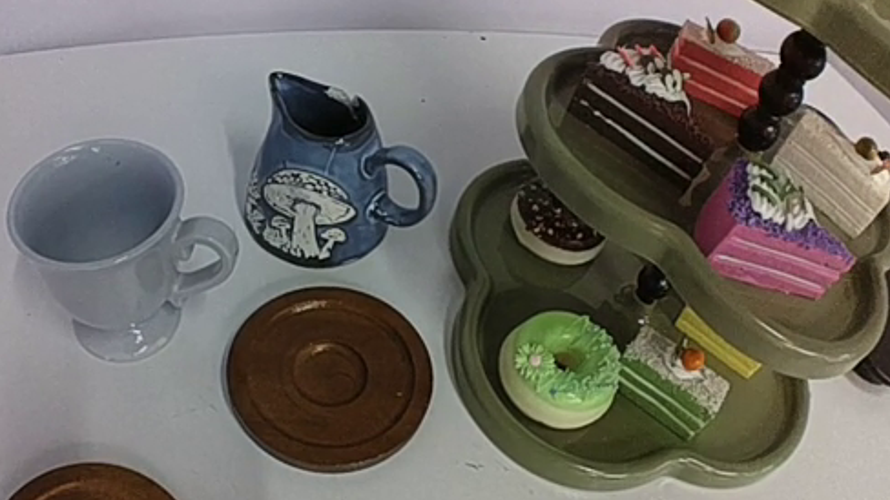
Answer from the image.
Operator: Within the frame, could more equal-width items be lined up side by side to the right of the white mug than to its left? Answer in JSON.
Robot: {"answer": "yes"}
Operator: Nudging the white mug so it sits further from the image's vertical centre line means moving it which way, right or left? Answer in JSON.
Robot: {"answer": "left"}
Operator: Should a rope on the pink cake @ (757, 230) be pulled rightwards to centre it in the frame? Answer in JSON.
Robot: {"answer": "no"}
